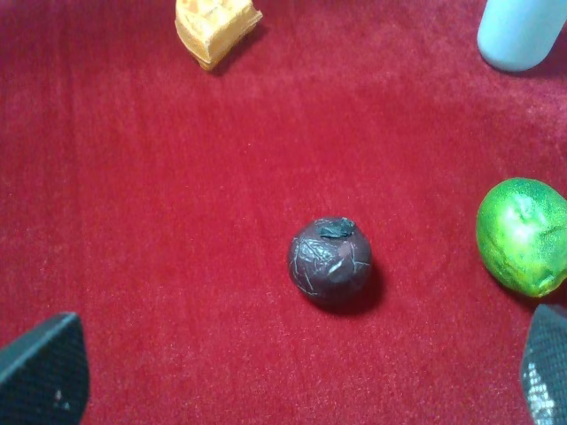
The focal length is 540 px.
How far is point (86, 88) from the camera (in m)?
0.537
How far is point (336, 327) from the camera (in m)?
0.391
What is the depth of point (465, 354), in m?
0.373
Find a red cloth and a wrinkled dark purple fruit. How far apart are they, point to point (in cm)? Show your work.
Red cloth: pixel (162, 181), depth ≈ 47.5 cm
Wrinkled dark purple fruit: pixel (330, 256), depth ≈ 36.7 cm
Offset across the image ≈ 14.9 cm
Depth offset = 47.5 - 36.7 = 10.8 cm
Straight-line distance = √(offset across the image² + depth offset²) = √(14.9² + 10.8²) = 18.4 cm
